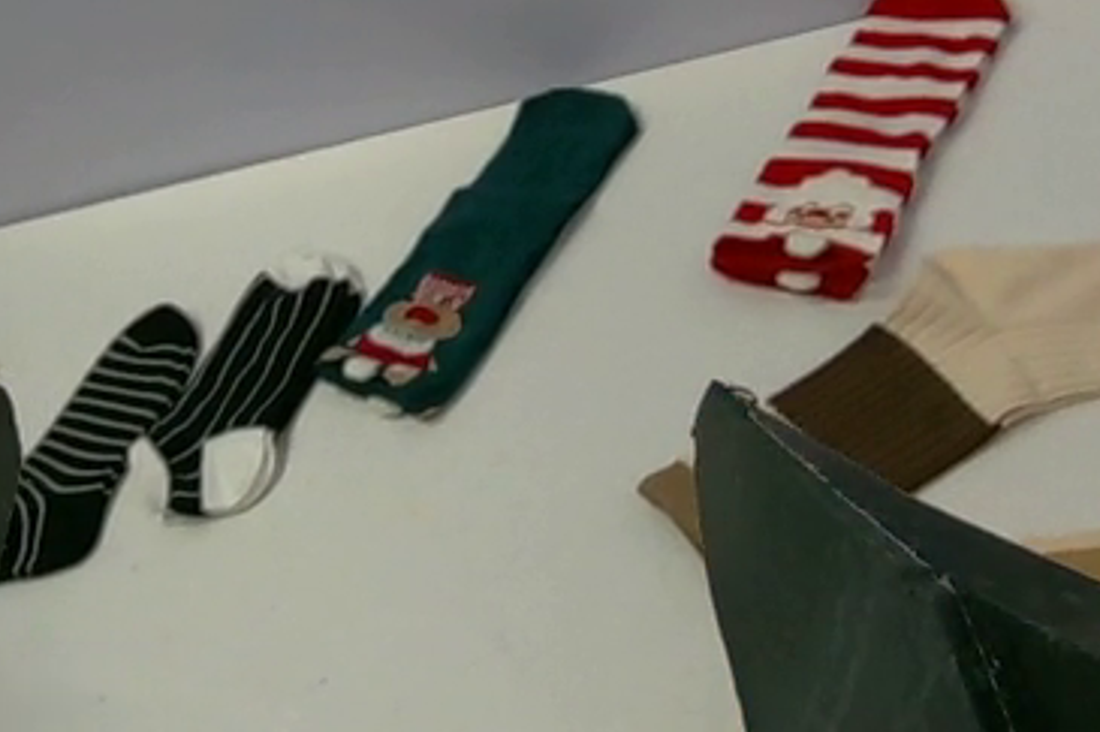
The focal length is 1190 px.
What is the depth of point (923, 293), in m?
0.56
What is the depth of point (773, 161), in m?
0.66
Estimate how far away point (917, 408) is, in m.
0.53
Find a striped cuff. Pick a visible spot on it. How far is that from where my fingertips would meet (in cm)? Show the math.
Where the fingertips would meet: pixel (349, 421), depth ≈ 14.9 cm
Striped cuff: pixel (872, 402), depth ≈ 53.6 cm
Forward = object depth − fingertip depth = 53.6 − 14.9 = 38.7 cm
Right of the fingertips ≈ 22.3 cm
Down from the fingertips ≈ 4.0 cm
Straight-line distance = √(forward² + right² + down²) = √(38.7² + 22.3² + 4.0²) = 44.8 cm
